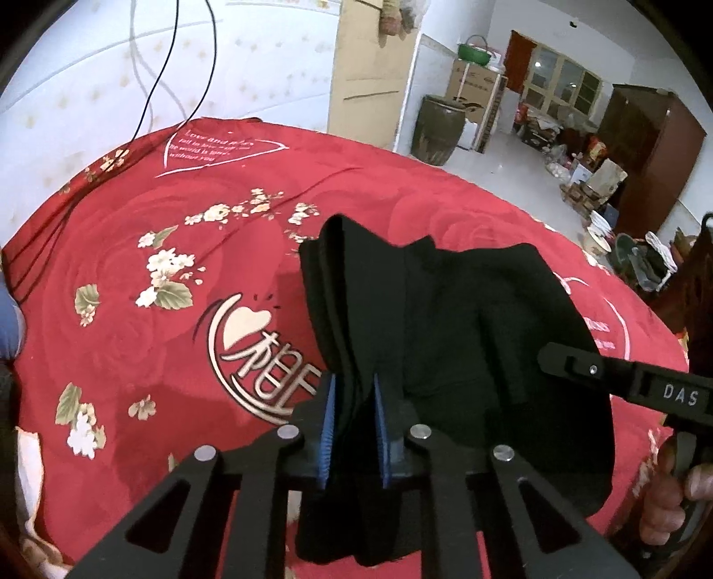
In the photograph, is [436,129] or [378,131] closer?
[378,131]

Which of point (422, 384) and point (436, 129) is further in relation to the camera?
point (436, 129)

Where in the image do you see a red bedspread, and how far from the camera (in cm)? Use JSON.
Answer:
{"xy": [133, 311], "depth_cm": 17.4}

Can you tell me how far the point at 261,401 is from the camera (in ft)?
0.518

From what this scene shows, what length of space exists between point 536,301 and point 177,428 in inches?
10.27

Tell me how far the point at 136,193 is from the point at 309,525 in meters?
0.396

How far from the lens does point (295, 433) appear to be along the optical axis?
74 mm

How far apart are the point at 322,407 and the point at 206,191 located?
0.299m

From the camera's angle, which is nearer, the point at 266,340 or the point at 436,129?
the point at 266,340

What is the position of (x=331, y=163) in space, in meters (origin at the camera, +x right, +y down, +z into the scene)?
(-0.028, -0.194, 0.336)

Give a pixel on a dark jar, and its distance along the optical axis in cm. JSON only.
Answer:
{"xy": [439, 129], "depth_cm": 147.4}

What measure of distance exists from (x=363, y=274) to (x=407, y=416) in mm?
86

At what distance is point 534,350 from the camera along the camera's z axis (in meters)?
0.150

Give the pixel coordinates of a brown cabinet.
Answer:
(655, 151)

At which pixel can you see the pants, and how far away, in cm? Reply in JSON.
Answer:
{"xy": [467, 320], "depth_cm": 17.4}

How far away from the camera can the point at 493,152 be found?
7.558 feet

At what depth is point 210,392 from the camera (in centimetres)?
15.5

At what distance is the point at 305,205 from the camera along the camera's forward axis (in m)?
0.271

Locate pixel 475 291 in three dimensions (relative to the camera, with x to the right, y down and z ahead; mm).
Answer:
(90, -10, 185)

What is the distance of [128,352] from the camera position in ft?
0.511

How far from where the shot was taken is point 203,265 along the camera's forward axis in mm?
211
